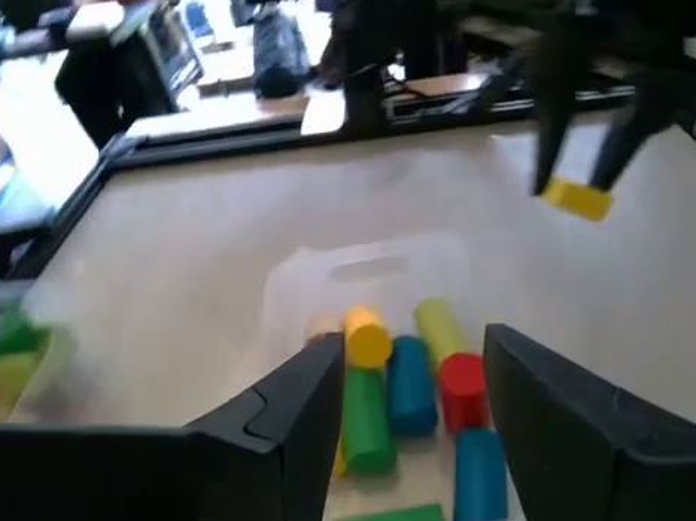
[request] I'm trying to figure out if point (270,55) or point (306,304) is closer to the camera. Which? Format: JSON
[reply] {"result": "point (306,304)"}
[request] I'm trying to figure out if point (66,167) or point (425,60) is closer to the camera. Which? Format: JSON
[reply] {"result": "point (425,60)"}
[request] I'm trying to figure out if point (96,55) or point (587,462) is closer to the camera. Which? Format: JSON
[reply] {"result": "point (587,462)"}
